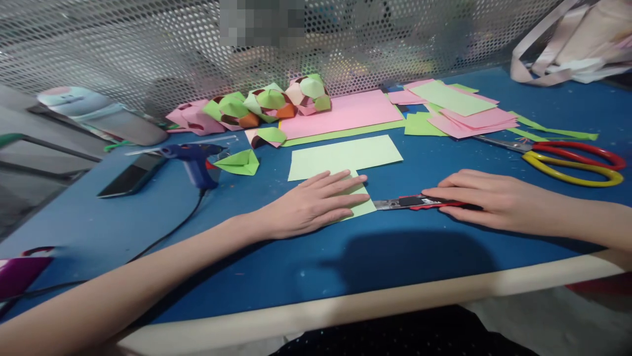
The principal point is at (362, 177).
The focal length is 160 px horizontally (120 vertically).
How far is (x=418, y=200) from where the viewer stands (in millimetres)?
214

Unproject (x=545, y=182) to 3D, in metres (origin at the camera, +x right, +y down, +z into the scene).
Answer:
(0.262, 0.009, 0.225)

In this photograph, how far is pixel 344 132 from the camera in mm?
360

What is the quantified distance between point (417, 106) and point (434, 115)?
2.46 inches

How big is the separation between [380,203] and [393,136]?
19.6 centimetres

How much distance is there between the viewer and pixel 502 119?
1.028ft

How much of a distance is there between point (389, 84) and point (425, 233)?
56.4cm

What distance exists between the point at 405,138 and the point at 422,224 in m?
0.219

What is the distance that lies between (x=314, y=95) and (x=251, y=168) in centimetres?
26.4

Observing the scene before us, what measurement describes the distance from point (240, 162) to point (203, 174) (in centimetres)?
6.3

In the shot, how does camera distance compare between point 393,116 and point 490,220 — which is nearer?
point 490,220

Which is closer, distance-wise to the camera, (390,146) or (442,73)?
(390,146)

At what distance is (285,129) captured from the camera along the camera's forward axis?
1.292 feet

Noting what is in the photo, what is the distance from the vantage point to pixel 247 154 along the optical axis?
0.317m

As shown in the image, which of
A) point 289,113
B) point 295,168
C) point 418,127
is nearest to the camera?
point 295,168

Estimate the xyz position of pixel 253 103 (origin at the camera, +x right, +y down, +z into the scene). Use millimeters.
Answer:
(-255, -231, 368)

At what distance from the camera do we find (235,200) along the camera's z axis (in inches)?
10.81

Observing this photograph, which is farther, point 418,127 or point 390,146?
point 418,127

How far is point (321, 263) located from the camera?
190 mm

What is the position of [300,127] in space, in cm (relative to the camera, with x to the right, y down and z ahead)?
(-15.6, -16.6, 39.2)

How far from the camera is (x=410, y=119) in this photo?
1.179 ft

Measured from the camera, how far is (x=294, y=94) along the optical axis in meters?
0.371

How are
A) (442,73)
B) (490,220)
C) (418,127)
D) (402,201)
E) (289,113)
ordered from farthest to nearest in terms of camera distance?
(442,73) → (289,113) → (418,127) → (402,201) → (490,220)
